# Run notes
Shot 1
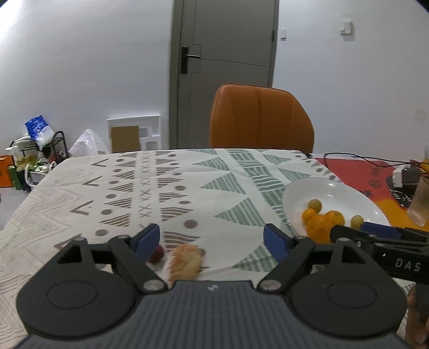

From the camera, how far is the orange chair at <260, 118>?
About 78.6 cm from the camera.
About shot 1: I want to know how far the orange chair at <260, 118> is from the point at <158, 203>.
They're about 63.0 cm apart.
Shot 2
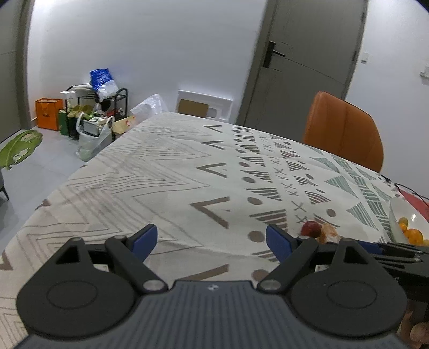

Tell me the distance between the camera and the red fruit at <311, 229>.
Its depth is about 20.4 cm.
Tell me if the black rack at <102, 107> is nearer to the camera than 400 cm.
yes
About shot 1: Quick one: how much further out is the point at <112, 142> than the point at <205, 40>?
It's 20.3 cm deeper.
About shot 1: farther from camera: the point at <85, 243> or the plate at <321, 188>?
That's the plate at <321, 188>.
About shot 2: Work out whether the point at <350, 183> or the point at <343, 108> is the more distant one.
I think the point at <343, 108>.
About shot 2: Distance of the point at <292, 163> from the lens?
It's roughly 35.7 cm from the lens.
